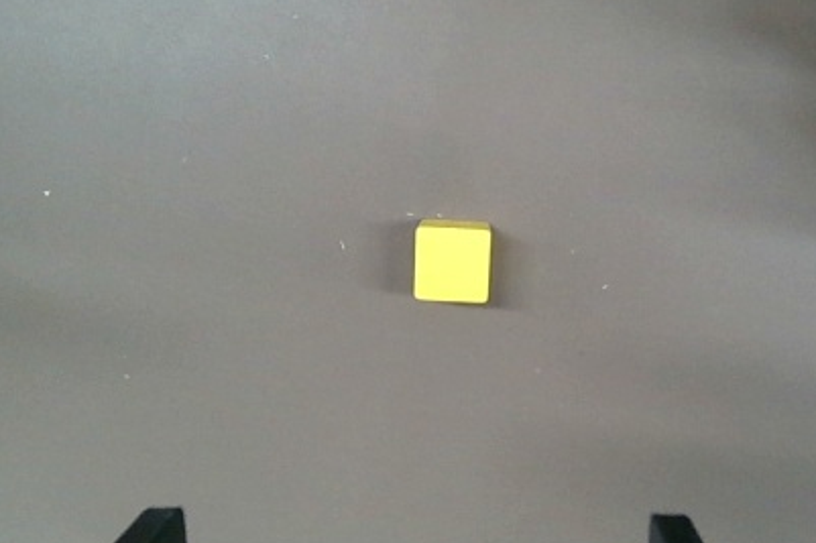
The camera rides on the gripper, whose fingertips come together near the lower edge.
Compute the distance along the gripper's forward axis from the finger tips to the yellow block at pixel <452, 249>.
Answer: 36.6 cm
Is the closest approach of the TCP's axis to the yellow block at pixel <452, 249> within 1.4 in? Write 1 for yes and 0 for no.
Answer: 1
